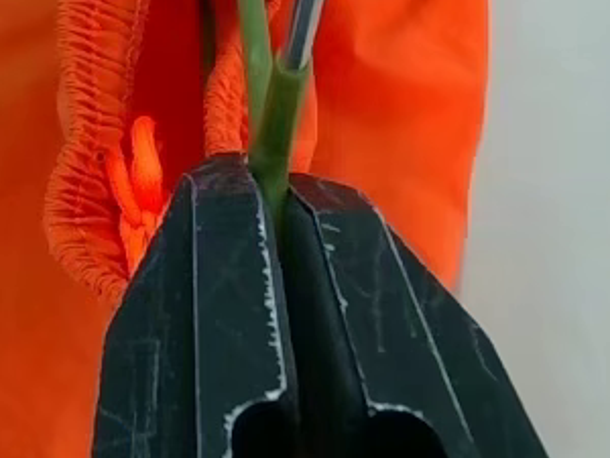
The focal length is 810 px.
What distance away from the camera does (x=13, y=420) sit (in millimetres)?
235

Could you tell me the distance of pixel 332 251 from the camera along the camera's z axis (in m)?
0.071

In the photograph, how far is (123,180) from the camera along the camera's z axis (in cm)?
12.4

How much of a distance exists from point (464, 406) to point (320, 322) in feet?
0.041

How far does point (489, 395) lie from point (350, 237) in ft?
0.058

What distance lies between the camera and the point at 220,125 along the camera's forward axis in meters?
0.134

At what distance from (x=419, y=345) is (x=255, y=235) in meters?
0.017

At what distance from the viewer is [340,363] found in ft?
0.208

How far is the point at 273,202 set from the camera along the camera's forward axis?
8.4 cm

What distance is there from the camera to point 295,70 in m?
0.089

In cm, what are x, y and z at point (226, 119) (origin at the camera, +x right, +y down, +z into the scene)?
(-1.3, -1.8, 13.3)

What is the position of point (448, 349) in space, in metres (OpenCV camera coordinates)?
(0.011, 0.009, 0.066)

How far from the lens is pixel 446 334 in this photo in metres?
0.067

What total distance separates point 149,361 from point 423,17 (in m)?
0.242

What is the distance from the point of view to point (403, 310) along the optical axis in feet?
0.223

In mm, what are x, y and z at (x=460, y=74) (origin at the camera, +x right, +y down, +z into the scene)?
(53, -54, 282)
